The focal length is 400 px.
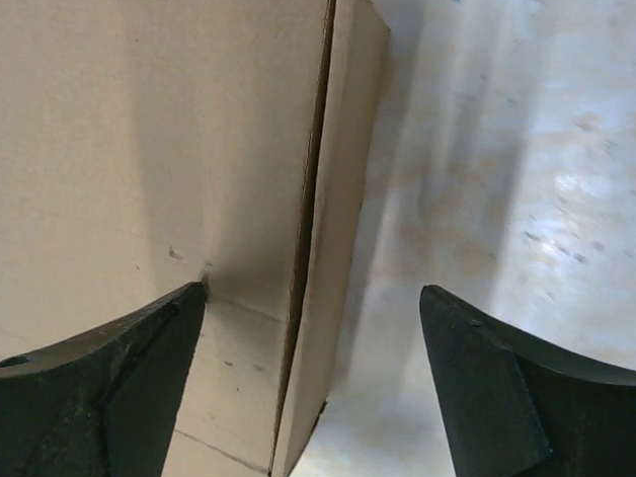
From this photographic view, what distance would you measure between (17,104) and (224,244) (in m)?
0.099

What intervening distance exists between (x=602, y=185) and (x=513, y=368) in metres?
0.103

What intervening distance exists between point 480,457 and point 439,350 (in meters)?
0.036

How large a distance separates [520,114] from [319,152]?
0.271 ft

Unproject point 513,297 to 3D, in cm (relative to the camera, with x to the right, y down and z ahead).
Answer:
(8.3, 2.5, 16.7)

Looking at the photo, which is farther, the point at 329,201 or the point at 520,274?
the point at 520,274

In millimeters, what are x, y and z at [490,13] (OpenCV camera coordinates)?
(62, -80, 141)

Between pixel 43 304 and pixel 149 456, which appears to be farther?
pixel 43 304

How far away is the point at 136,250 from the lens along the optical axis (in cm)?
15.2

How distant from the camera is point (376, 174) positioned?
171mm

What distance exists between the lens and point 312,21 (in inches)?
4.11

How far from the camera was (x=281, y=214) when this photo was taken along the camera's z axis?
12.5cm

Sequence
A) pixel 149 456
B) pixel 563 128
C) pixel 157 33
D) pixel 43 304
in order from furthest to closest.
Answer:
pixel 43 304 → pixel 563 128 → pixel 157 33 → pixel 149 456

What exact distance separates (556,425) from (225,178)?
0.351 feet

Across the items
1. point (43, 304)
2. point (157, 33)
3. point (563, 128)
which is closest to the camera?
point (157, 33)

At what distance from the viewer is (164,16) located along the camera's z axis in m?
0.120

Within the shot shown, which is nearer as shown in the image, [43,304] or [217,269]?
[217,269]

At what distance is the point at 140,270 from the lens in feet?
0.505

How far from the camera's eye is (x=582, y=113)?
14.0cm

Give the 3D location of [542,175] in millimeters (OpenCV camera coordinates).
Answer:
(85, -24, 150)

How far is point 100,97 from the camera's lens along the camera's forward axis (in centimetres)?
13.6

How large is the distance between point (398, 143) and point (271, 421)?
0.123 metres

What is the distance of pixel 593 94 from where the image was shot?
138mm
